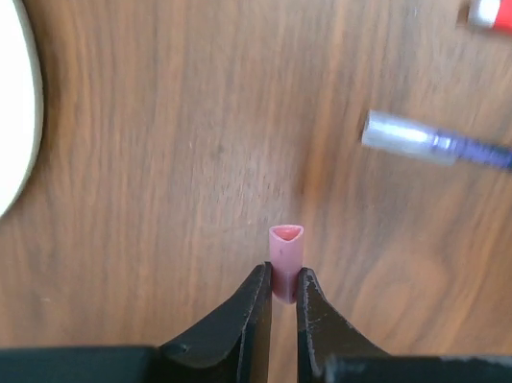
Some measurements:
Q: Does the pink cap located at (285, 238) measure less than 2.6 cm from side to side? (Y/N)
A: Y
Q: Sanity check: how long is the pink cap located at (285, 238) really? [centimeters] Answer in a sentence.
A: At its longest, the pink cap located at (285, 238) measures roughly 3 cm.
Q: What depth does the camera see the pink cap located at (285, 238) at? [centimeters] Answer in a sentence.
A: The distance between the camera and the pink cap located at (285, 238) comes out to 14 cm.
